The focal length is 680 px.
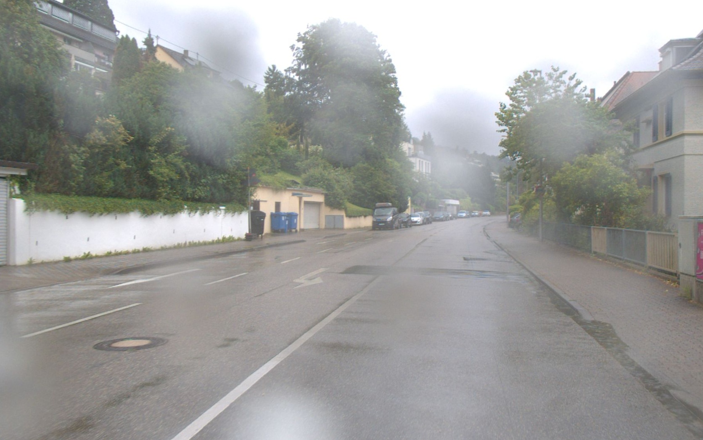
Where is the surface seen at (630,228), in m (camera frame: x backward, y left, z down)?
(-20.35, -8.31, 0.25)

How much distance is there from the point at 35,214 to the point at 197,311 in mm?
10181

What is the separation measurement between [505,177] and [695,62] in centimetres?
813

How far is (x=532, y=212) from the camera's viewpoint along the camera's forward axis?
139 feet

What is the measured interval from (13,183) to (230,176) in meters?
15.6

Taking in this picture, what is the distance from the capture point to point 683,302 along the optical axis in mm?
11142

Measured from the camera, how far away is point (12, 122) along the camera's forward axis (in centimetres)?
1772

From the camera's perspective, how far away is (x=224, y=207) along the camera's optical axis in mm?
31847

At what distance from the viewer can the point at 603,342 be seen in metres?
8.46

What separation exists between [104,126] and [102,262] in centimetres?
413

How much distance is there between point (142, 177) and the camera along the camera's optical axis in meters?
24.4

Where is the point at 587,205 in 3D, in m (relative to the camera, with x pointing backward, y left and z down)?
(-26.14, -9.06, -0.53)

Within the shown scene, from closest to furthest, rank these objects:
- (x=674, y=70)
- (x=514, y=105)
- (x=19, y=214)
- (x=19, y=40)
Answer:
(x=19, y=214) < (x=19, y=40) < (x=674, y=70) < (x=514, y=105)

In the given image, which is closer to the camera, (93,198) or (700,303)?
(700,303)

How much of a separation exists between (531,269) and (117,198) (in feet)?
44.6

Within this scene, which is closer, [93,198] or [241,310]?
[241,310]

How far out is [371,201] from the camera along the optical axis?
7247cm

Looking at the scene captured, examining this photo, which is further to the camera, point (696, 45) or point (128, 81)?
point (128, 81)

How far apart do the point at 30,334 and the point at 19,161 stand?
447cm

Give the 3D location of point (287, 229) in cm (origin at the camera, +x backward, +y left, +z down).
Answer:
(-4736, 445, 62)

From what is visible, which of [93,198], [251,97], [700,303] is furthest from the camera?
[251,97]

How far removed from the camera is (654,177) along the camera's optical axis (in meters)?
29.8

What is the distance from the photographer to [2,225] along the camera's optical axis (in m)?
17.2
